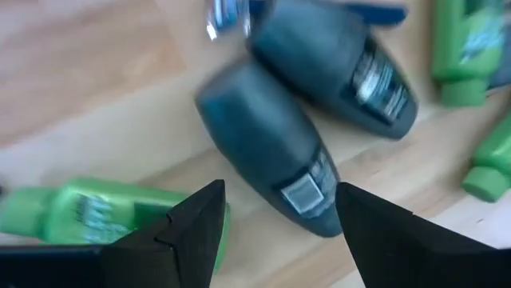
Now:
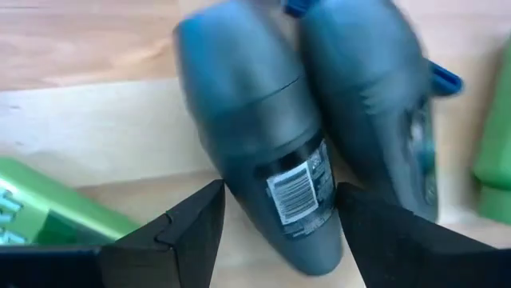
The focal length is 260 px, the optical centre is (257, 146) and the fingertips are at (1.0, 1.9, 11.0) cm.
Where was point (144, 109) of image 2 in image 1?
[161, 108]
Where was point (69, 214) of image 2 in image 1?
[148, 201]
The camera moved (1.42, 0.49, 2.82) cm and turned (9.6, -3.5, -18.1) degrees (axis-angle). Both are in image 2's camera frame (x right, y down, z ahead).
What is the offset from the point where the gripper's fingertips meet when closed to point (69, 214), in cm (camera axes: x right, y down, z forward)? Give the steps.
Same point in image 1: (148, 201)
Lens distortion: small
Without the rotation = (148, 201) rotated by (-9.6, 3.5, 18.1) degrees = (144, 210)
Disparity in x = 144 - 69 = 75 px
Pixels from centre = 144 - 257 = -113 px
Depth = (focal length * move right - pixels from centre * move ahead) / disparity = (260 * 1.42 - (-113) * 2.82) / 75 = (369.2 - (-318.66)) / 75 = 687.86 / 75 = 9.2 cm
Right of the camera: about -6.8 cm
Down from the camera: about 2.4 cm
From the fingertips = (right, down, depth) - fingertips = (-6.8, 2.4, 9.2) - (1.0, 1.9, 11.0) = (-7.8, 0.5, -1.8) cm
Is that point where the fingertips would close? no
